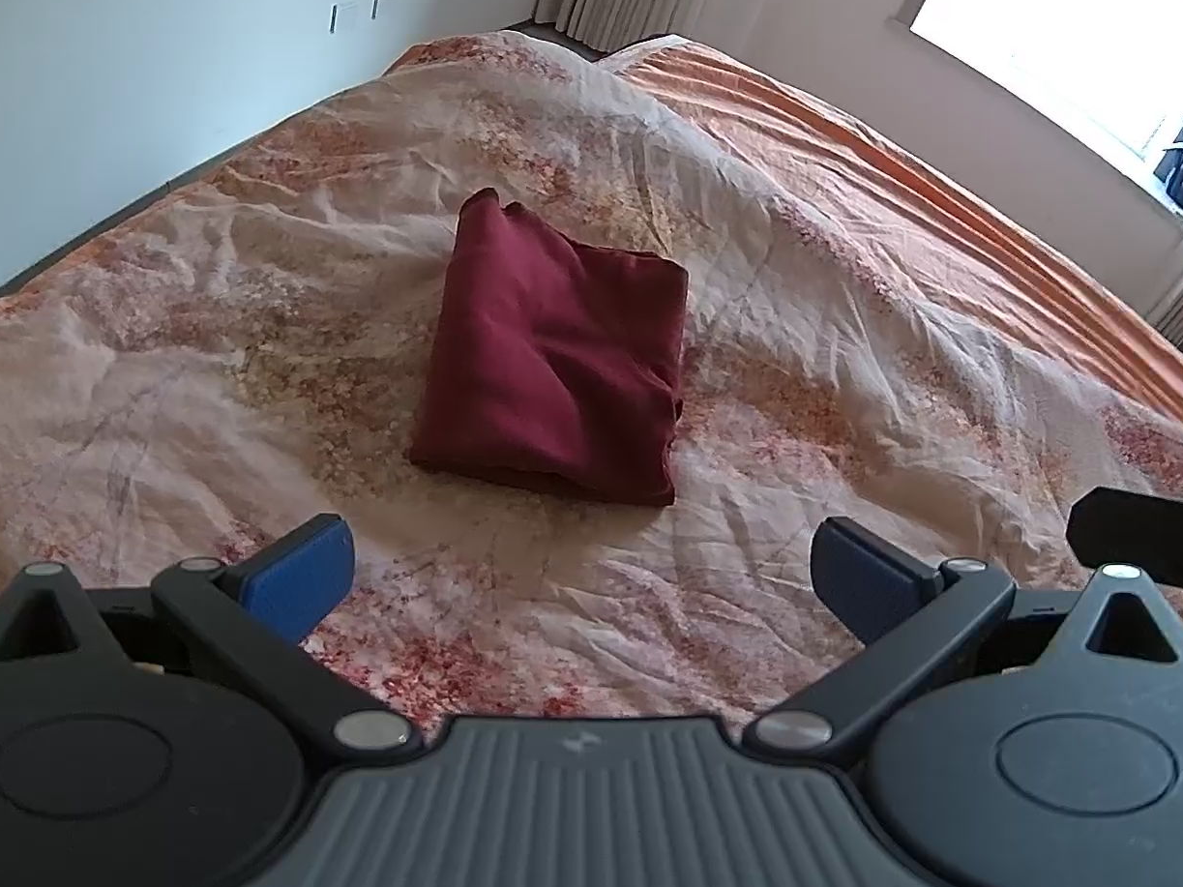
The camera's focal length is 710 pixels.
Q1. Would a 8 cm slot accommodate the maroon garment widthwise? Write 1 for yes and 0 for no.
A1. 0

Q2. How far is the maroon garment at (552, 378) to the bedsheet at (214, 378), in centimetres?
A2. 25.4 cm

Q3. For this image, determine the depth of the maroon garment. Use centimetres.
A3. 53.3 cm

